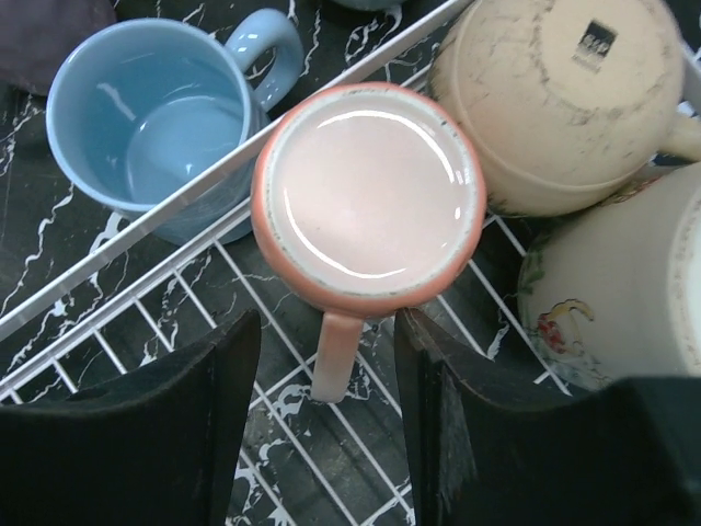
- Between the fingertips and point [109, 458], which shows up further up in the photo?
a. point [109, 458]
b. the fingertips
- b. the fingertips
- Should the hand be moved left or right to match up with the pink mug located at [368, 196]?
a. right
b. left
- a. right
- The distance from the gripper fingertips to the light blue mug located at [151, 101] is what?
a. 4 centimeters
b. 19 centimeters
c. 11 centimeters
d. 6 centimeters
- b. 19 centimeters
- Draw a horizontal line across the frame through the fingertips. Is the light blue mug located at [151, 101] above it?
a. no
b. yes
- b. yes
